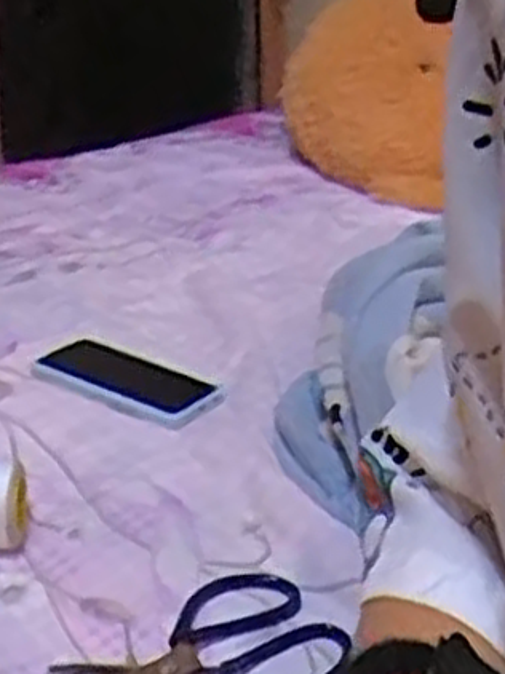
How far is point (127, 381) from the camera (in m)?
1.016
